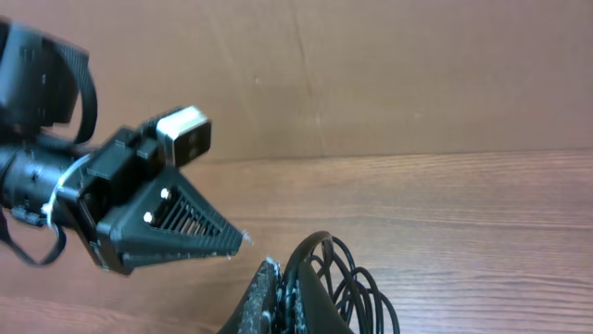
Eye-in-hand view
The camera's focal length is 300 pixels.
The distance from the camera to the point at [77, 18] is 21.1in.
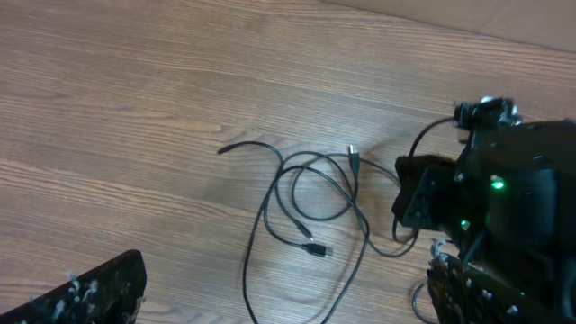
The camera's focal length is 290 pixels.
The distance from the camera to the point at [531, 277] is 7.1in.
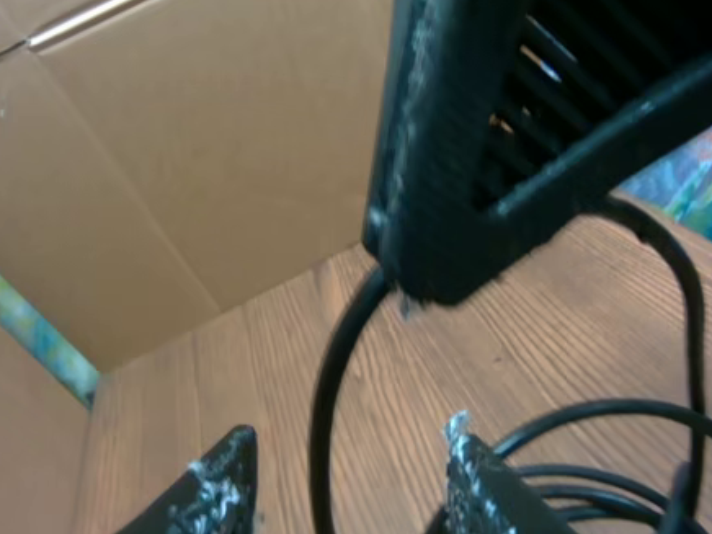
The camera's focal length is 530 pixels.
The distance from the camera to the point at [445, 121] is 2.8in.
